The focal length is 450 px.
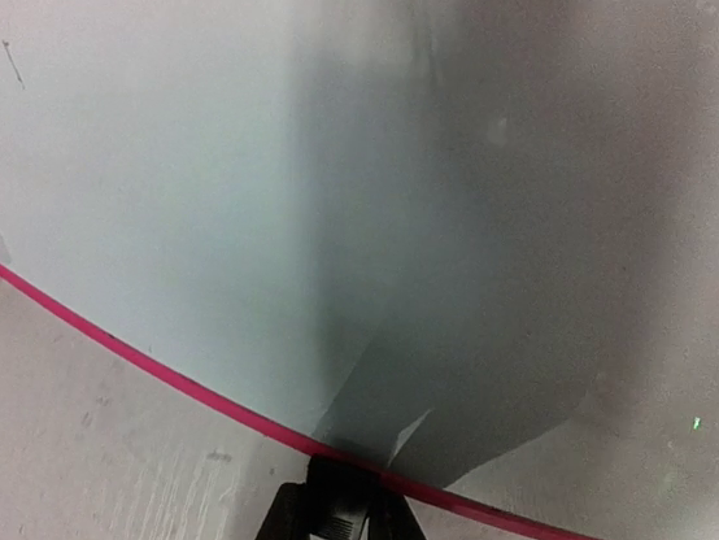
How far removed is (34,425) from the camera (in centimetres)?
11.8

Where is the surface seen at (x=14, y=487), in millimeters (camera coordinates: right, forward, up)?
(-120, 111, -76)

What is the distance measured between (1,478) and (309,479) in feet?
0.392

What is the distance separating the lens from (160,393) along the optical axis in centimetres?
12.0

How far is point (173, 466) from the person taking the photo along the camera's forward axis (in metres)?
0.113

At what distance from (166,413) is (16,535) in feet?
0.274

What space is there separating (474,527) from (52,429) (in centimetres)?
13.4

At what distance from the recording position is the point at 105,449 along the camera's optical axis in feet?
0.377

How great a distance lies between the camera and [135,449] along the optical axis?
0.115m

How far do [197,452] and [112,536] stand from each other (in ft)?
0.143

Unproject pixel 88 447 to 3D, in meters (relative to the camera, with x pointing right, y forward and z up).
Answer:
(-0.085, 0.115, -0.056)

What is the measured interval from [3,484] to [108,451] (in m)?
0.055

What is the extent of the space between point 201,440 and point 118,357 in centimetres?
3.8

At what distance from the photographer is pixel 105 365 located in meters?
0.123

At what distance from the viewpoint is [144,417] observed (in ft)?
0.386

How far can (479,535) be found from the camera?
10.1 cm

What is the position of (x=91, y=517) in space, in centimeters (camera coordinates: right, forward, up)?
(-8.3, 10.8, -7.8)

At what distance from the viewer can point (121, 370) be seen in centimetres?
12.3
